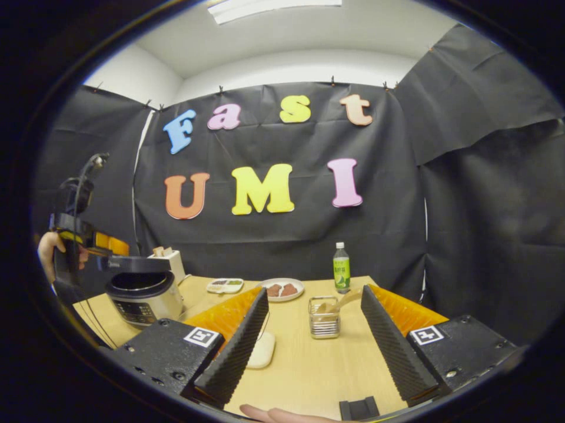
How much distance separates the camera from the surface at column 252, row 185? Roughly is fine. It's about 1076 millimeters away.
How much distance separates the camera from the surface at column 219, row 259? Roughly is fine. It's about 1033 millimeters away.
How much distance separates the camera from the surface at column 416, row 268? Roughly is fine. It's about 848 millimeters away.
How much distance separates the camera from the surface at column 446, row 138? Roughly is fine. It's about 602 millimeters away.
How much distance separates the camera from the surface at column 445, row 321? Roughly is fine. It's about 54 millimeters away.
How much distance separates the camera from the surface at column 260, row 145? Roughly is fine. It's about 1093 millimeters away.
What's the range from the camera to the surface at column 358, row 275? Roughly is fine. Its depth is about 909 millimeters.
